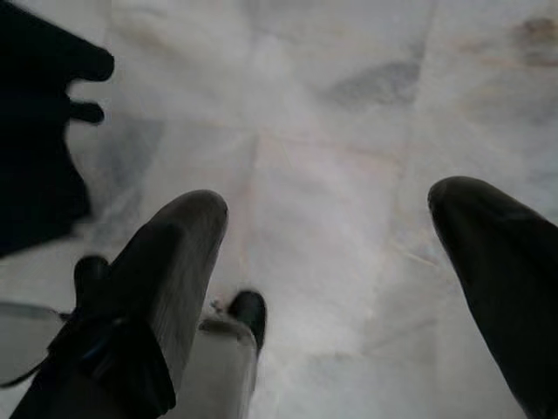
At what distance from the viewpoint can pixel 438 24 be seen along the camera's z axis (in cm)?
68.9

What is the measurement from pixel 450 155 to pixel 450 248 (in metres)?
0.666

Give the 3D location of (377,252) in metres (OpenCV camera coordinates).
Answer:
(0.184, 0.092, 0.672)

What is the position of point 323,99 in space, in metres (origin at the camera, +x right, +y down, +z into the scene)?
(0.082, -0.199, 0.676)

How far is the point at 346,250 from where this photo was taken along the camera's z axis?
0.670m

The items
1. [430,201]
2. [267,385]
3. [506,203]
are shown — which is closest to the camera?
[506,203]

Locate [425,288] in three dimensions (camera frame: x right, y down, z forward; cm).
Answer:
(27.4, 15.9, 66.7)

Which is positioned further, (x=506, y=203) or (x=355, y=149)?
(x=355, y=149)

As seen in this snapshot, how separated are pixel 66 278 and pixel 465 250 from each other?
74.1 cm

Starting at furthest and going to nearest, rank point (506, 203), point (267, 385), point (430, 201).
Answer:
point (267, 385)
point (430, 201)
point (506, 203)

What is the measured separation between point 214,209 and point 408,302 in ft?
2.135

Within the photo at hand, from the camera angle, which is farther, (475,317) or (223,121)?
(223,121)

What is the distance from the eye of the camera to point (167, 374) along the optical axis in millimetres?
64

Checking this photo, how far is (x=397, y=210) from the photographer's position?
67.6 centimetres

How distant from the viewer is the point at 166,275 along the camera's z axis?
0.207ft

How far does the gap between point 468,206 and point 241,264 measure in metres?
0.602

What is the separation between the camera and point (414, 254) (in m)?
0.673

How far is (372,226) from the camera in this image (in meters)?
0.673

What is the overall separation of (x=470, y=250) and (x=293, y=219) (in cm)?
58.8

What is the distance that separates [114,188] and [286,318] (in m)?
0.402

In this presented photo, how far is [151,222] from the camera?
78 millimetres

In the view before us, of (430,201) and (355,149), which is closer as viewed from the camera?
(430,201)

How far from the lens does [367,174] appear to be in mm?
676
